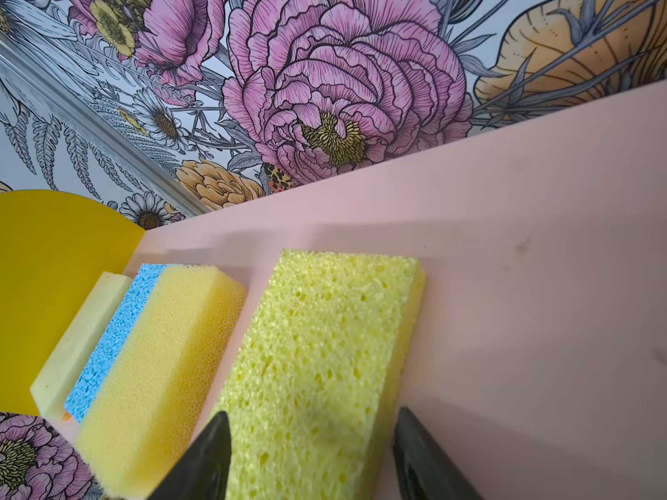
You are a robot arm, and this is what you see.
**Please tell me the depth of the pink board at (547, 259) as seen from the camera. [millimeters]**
105 millimeters.

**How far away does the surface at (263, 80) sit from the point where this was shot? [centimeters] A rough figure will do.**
38 centimeters.

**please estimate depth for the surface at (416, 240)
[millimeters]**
135 millimeters.

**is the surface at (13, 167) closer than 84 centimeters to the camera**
Yes.

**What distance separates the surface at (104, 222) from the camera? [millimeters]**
293 millimeters.

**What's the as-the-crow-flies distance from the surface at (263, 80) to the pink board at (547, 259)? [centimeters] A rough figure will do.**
39 centimeters.

